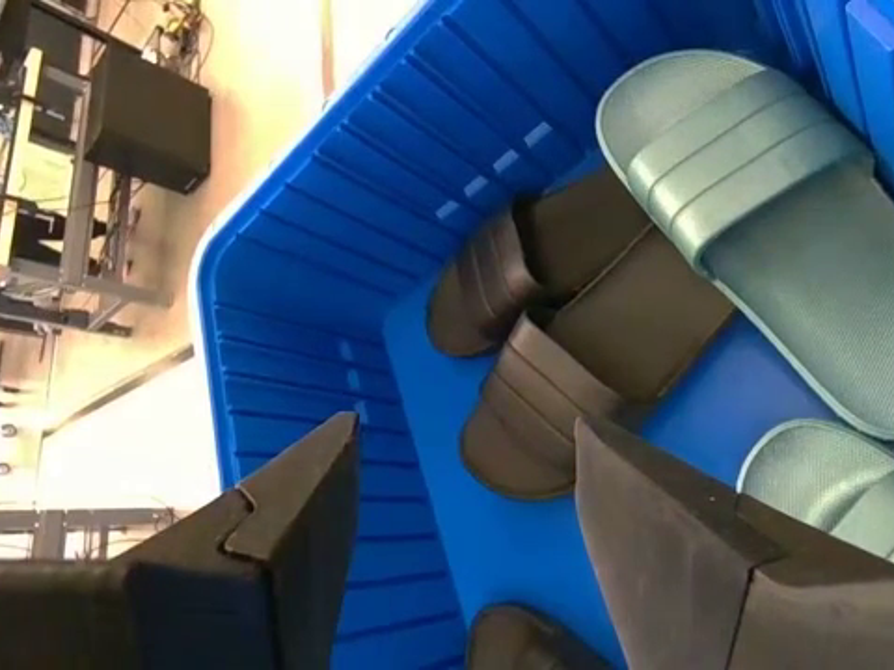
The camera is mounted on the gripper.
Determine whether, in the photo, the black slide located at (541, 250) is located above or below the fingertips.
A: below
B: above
B
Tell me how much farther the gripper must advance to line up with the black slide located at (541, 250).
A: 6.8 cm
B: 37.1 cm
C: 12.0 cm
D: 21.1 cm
B
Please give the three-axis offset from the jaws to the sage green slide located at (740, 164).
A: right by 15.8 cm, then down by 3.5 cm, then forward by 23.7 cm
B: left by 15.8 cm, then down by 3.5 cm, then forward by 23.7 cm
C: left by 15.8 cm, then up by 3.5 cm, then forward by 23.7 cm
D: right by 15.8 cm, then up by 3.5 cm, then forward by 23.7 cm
D
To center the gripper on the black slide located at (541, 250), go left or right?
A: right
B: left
A
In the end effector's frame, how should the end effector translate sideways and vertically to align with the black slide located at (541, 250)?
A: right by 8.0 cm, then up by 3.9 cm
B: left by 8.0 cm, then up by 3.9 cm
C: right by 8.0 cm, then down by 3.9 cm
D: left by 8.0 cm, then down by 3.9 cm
C
